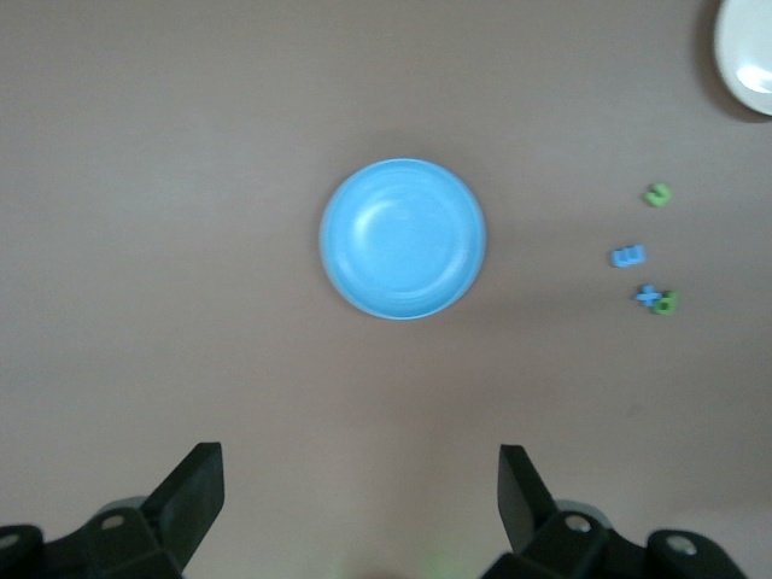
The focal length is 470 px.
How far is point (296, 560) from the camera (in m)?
0.69
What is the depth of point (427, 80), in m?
0.57
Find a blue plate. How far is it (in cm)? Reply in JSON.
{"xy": [403, 226], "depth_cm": 59.8}
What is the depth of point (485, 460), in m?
0.67
